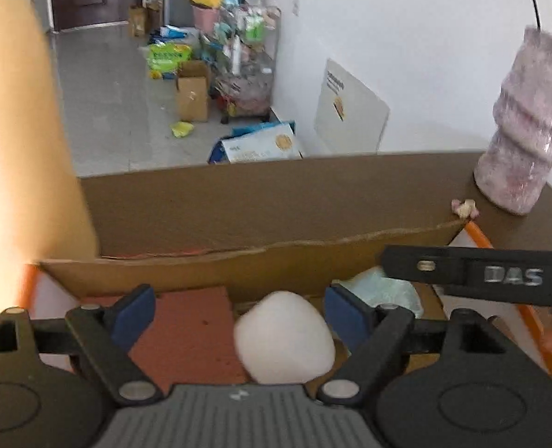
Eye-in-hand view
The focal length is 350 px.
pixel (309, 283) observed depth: 0.252 meters.
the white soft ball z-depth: 0.194 meters.
